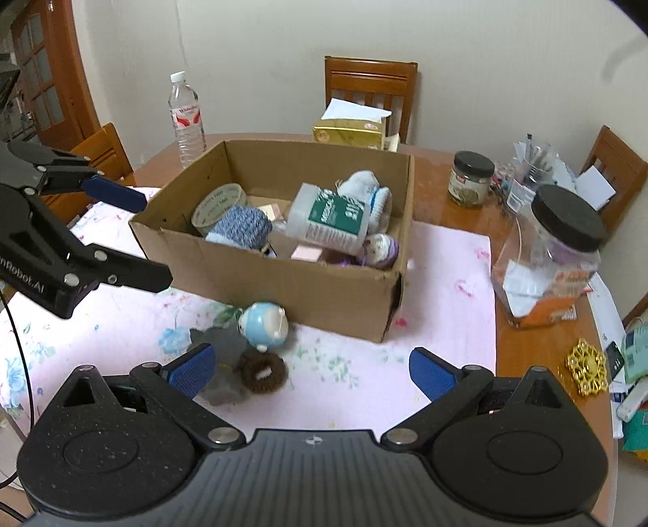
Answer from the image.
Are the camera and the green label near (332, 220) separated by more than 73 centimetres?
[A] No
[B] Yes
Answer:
A
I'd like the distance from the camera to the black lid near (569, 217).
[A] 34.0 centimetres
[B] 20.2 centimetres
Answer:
B
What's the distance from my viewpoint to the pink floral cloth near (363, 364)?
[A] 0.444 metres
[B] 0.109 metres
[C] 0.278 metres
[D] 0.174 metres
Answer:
C
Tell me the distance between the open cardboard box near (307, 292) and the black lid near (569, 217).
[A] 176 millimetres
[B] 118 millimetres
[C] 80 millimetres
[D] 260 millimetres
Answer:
D
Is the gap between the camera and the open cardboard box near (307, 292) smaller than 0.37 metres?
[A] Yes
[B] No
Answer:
A
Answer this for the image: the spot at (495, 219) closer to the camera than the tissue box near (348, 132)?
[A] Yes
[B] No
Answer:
A
